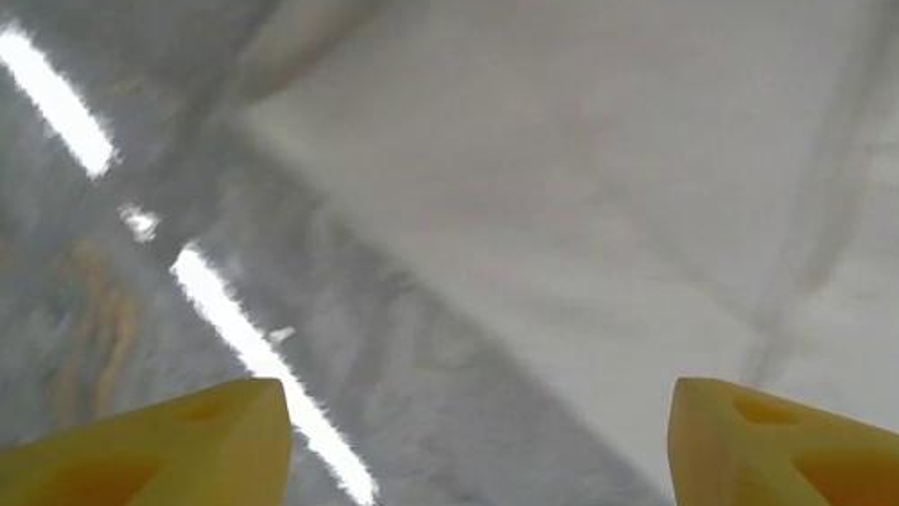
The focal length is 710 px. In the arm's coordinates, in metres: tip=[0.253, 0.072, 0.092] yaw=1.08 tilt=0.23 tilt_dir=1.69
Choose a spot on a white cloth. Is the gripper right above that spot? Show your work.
White cloth: at (628, 49)
Where the gripper would land: (413, 202)
Gap right in the image ~ 0.051 m
Gap up in the image ~ 0.035 m
Image right, in the arm's axes = (cos(yaw), sin(yaw)) = (cos(1.08), sin(1.08)) = (0.471, 0.882)
Image up, in the arm's axes = (-sin(yaw), cos(yaw)) = (-0.882, 0.471)
Move = gap right * image right + gap up * image up = 0.051 * (0.471, 0.882) + 0.035 * (-0.882, 0.471) = (-0.007, 0.061) m
New position = tip + move = (0.253, 0.072) + (-0.007, 0.061) = (0.246, 0.133) m
Length of the move = sqrt((-0.007)**2 + 0.061**2) = 0.061 m
Lined up (within 0.02 m)? 0.061 >= 0.02, so no
